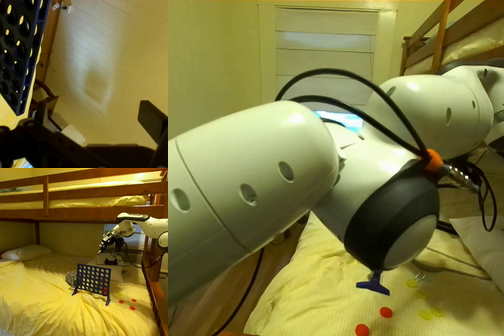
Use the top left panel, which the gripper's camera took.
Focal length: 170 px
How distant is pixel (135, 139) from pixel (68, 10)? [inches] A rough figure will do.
About 60 in.
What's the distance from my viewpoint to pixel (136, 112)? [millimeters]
About 1759 mm.
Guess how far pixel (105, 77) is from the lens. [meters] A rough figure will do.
1.81 m or so.
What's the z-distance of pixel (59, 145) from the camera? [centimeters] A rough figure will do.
I'd estimate 9 cm.
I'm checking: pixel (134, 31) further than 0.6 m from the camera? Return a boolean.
True
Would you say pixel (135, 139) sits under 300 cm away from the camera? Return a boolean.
True
